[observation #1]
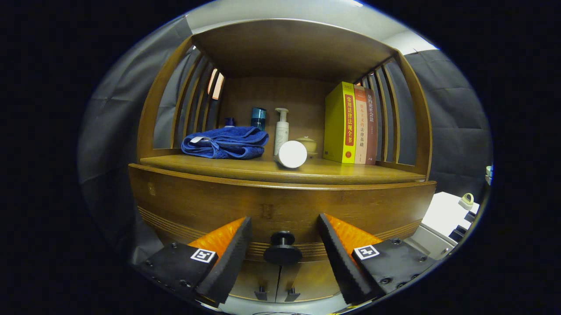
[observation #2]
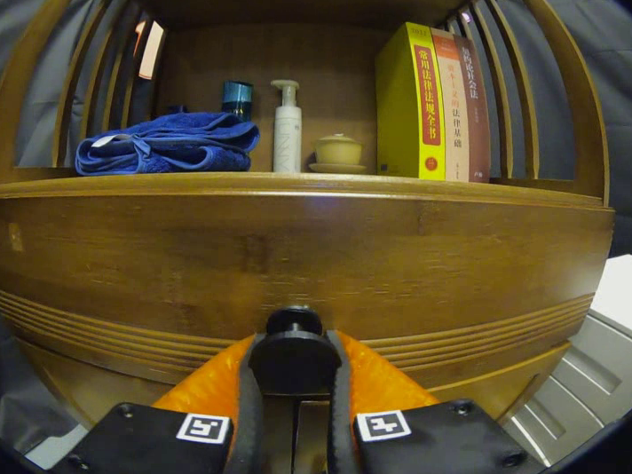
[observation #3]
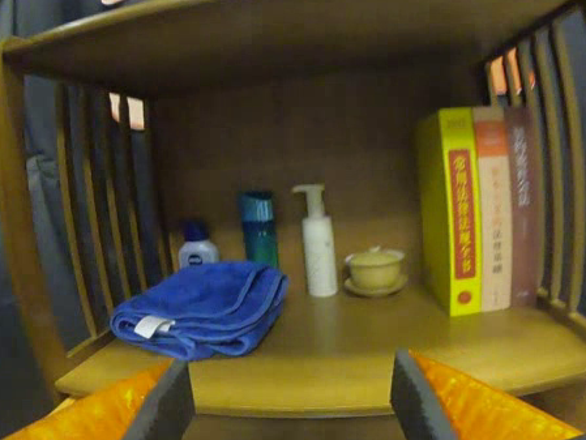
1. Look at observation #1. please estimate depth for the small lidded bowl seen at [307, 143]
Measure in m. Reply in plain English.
The camera is 0.48 m from the small lidded bowl seen at [307, 143].
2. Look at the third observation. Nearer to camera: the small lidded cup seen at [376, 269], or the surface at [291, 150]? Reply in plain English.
The nearer one is the small lidded cup seen at [376, 269].
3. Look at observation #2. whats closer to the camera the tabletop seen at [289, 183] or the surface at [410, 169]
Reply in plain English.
The tabletop seen at [289, 183] is in front.
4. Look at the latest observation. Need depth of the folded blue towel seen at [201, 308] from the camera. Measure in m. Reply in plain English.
I'd estimate 0.48 m.
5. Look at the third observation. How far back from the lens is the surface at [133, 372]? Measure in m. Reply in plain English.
Maybe 0.42 m.
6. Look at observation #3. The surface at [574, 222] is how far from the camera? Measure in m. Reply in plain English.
0.39 m or so.
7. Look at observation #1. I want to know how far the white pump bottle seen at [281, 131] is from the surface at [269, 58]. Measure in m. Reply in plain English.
Just about 0.34 m.
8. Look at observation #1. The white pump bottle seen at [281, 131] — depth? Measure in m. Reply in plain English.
Maybe 0.52 m.
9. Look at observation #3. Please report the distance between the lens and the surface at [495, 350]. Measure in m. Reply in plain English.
Roughly 0.39 m from the viewpoint.
